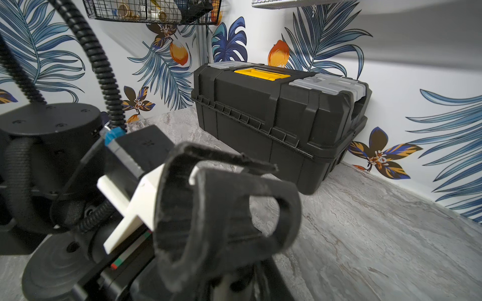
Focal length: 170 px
How far is the black toolbox seen at 287,116 beyond where the jaws currently end, along the gripper axis, in mm? A rough figure will do.
=> around 230mm
so is the black toolbox seen at 287,116 left of the tool tip or what
Reply YES or NO.
=> NO
